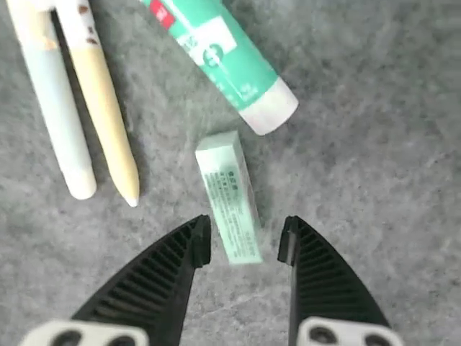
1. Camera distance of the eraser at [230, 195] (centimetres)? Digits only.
13.9
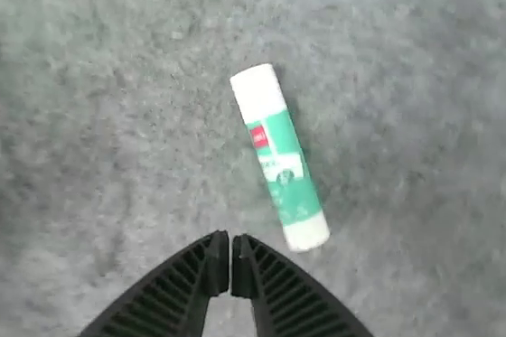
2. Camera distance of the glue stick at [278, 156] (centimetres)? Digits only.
17.4
